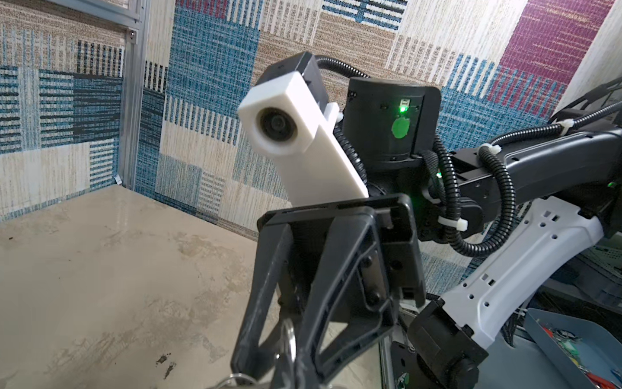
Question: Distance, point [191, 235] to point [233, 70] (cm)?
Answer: The distance is about 36.4 centimetres.

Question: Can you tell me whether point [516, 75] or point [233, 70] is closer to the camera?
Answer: Point [516, 75], I think.

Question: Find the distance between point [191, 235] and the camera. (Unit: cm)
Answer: Maybe 64.2 centimetres.

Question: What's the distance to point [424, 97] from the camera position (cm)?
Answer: Approximately 21.5 centimetres.

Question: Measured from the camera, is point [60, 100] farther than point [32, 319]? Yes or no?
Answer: yes

